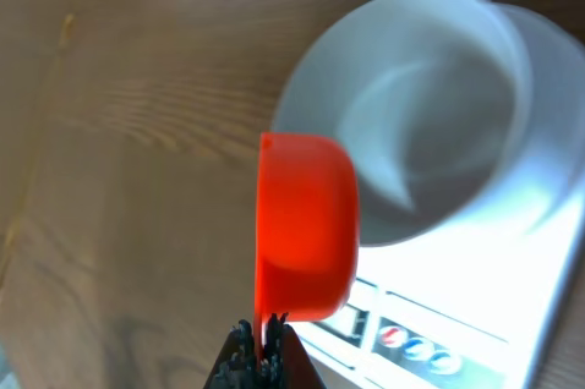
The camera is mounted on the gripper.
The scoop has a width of 2.6 cm.
